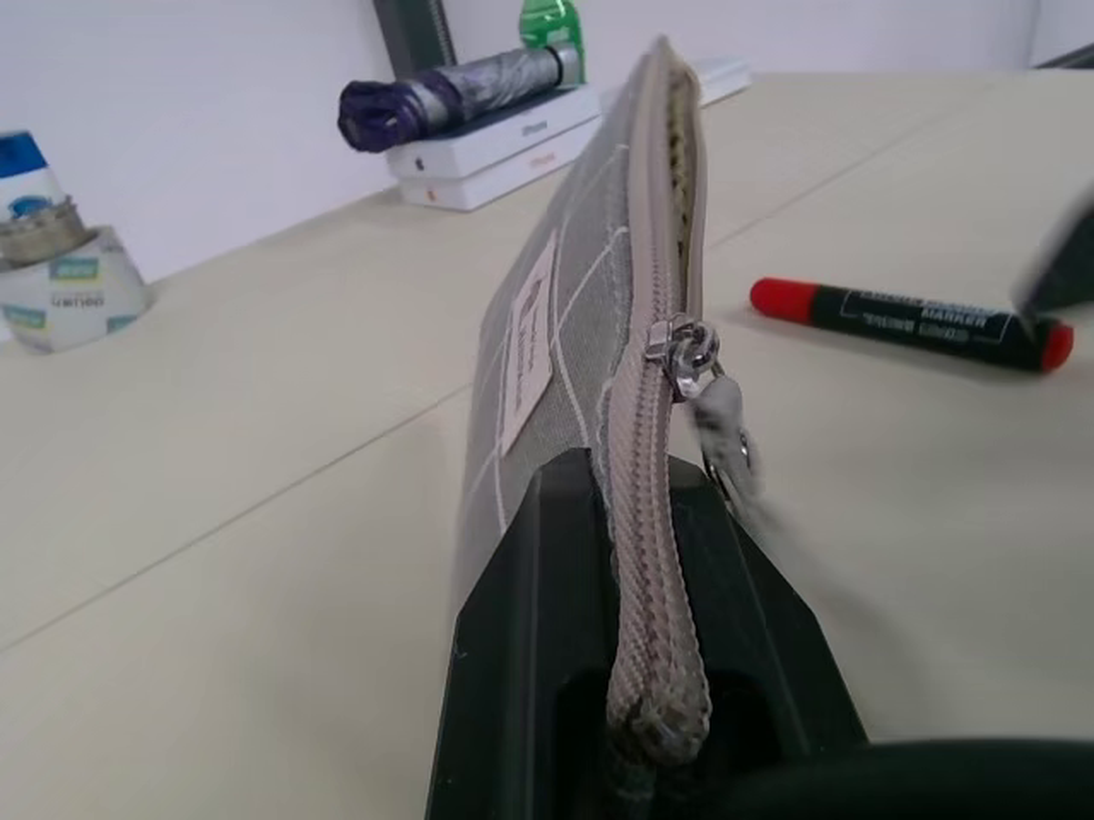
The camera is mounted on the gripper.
Switching sharp focus from the marker at (994, 337) to the white label at (530, 332), should the focus distance move nearer or farther? nearer
If a fog effect that thickens with distance were added to this image, which of the white label at (530, 332) or the marker at (994, 337) would look more washed out? the marker
From which side of the photo should a sideways-moving cover start so that the marker at (994, 337) stays visible longer than the white label at (530, 332), left or right? left
If the image were spun half a turn in its own plane, would the white label at (530, 332) lie to the right or left of the marker at (994, 337)? right
